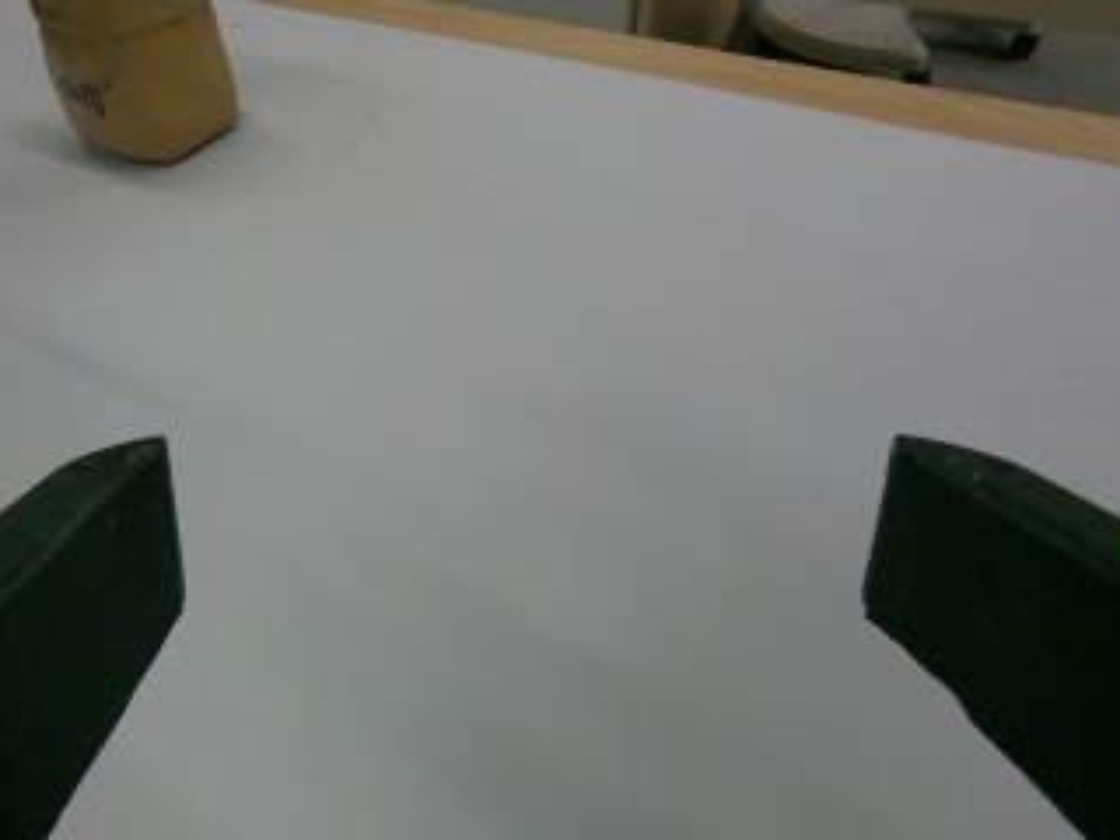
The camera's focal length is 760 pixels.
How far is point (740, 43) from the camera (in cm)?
179.9
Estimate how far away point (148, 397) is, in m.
0.244
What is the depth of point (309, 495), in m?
0.212
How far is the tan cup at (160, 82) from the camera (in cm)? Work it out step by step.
Real size ≈ 7.6 cm
Opposite edges: (54, 82), (232, 82)
Size in pixels = 232 - 54 = 178 px
Depth = focal length · real size / size in pixels = 760 · 7.6 / 178 = 32.4 cm
